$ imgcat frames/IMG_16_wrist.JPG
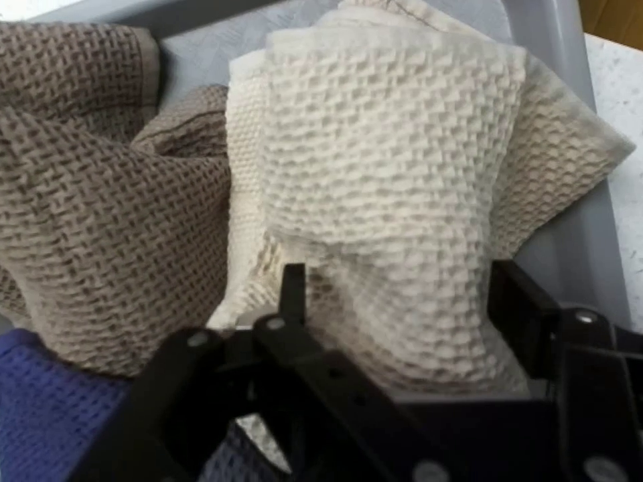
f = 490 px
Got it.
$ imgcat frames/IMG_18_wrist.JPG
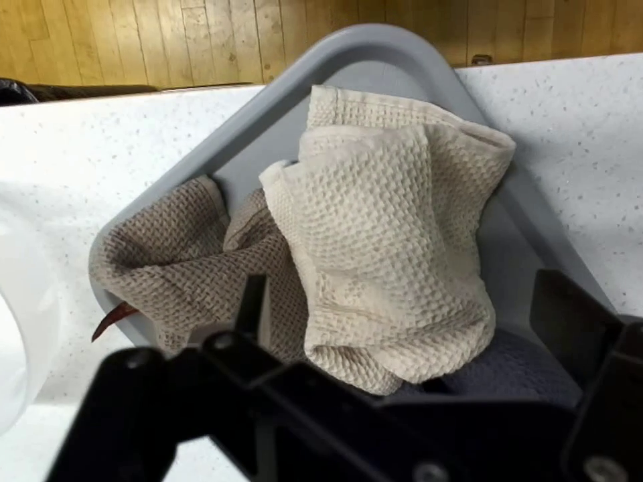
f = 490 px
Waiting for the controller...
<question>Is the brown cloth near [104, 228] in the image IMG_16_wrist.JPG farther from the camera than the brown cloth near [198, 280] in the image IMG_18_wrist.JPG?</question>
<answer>No</answer>
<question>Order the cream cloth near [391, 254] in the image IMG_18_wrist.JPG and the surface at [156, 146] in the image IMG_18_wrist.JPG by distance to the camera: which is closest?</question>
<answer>The cream cloth near [391, 254] in the image IMG_18_wrist.JPG</answer>
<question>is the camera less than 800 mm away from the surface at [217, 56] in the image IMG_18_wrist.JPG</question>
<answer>No</answer>
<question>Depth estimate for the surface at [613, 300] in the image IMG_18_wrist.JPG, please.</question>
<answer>342 mm</answer>
